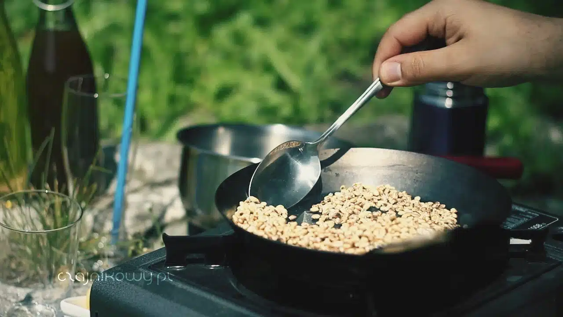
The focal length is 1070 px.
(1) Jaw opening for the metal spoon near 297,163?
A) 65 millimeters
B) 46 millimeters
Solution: B
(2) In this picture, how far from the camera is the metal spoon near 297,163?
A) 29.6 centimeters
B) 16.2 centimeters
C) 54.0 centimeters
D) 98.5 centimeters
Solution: D
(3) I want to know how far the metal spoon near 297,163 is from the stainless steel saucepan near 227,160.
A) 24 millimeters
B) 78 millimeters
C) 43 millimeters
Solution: B
